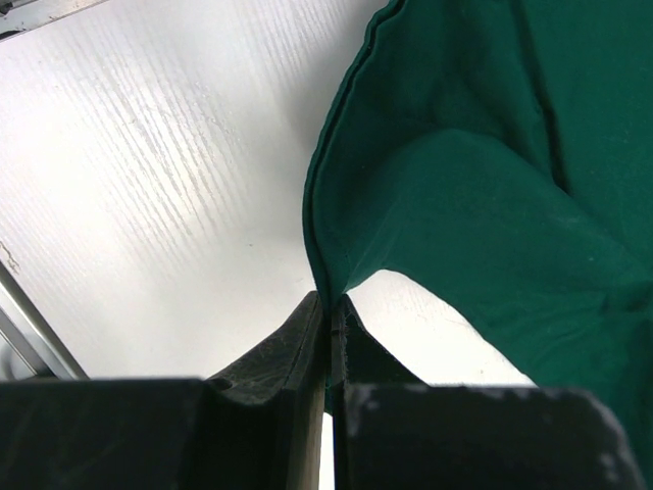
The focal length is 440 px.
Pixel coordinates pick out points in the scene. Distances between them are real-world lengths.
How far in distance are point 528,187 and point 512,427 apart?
262 mm

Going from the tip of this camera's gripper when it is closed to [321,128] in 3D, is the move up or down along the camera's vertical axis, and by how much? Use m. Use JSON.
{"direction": "up", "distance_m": 0.086}

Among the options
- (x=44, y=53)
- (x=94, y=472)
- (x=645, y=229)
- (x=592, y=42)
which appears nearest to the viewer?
(x=94, y=472)

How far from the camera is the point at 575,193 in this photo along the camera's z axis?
28.4 centimetres

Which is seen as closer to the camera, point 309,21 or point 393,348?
point 309,21

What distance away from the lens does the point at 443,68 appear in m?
0.249

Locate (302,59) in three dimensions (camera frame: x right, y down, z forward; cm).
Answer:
(-1.3, -10.0, 24.1)

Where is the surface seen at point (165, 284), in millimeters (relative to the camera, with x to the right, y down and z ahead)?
(-97, 24, 272)

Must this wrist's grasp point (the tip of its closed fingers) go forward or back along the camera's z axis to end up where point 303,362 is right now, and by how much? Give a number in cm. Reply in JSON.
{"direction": "back", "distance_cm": 6.2}

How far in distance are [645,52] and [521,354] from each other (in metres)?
0.210

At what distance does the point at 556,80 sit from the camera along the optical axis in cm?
25.7

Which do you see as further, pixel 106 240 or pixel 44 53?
pixel 106 240

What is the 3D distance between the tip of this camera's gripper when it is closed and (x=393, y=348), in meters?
0.175

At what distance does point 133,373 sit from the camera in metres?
0.288

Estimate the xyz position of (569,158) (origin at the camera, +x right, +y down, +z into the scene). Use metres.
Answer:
(0.156, -0.055, 0.276)

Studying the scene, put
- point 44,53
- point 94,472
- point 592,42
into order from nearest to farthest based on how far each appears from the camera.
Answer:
point 94,472, point 44,53, point 592,42

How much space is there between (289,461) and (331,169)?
187 millimetres

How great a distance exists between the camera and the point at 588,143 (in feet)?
0.902

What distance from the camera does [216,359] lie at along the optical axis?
0.963 ft

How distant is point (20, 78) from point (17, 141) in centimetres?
3.2

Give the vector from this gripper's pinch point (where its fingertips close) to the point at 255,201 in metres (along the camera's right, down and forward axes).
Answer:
(-0.043, -0.044, 0.113)

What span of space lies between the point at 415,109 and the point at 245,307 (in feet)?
0.524

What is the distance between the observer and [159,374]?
28.8cm

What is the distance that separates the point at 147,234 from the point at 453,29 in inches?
8.19

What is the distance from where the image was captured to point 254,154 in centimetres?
25.4

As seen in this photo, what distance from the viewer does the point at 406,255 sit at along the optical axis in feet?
0.902

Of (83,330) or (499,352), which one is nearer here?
(83,330)
